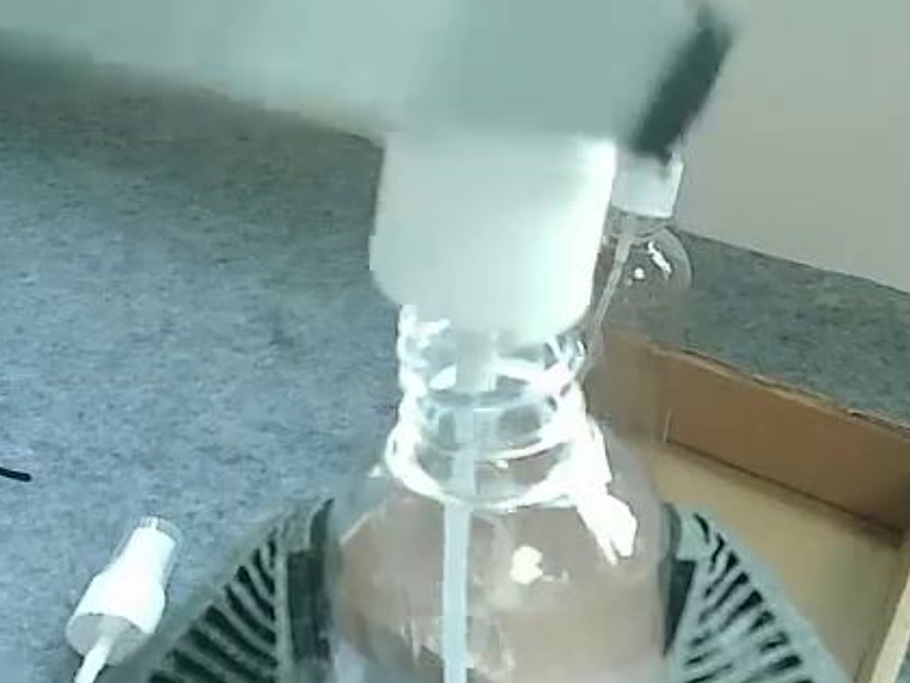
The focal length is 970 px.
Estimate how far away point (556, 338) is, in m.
0.10
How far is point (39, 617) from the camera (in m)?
0.29
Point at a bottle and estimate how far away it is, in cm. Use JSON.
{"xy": [500, 543], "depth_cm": 10.3}
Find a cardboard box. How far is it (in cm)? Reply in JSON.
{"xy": [841, 496], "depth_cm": 34.1}
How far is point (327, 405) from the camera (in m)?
0.38
